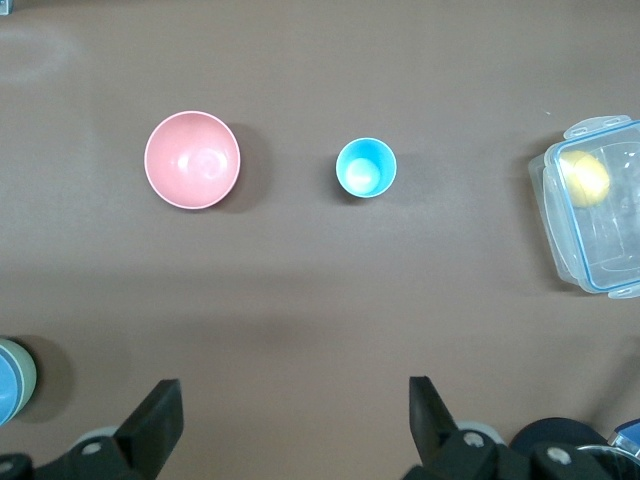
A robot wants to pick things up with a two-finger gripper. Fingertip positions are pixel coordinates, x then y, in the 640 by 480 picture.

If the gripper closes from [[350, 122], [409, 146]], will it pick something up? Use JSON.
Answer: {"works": false, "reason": "slips"}

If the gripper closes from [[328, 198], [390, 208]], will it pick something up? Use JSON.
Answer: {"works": false, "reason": "slips"}

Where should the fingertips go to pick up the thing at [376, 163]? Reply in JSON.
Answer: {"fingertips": [[335, 157], [394, 181]]}

